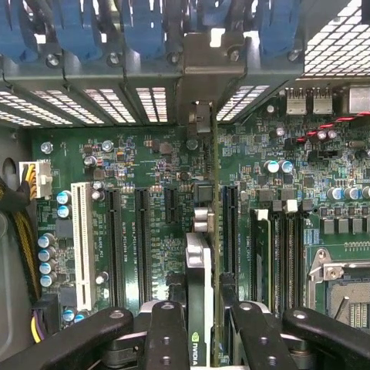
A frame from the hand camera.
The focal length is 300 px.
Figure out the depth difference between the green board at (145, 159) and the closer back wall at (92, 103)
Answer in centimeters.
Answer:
approximately 7.3 cm
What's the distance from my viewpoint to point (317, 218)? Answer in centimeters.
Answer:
approximately 22.0 cm
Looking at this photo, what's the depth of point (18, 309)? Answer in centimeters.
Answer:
approximately 19.5 cm
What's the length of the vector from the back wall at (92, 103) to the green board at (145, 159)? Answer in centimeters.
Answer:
approximately 7.7 cm
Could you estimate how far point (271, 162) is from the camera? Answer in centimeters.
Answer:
approximately 20.9 cm
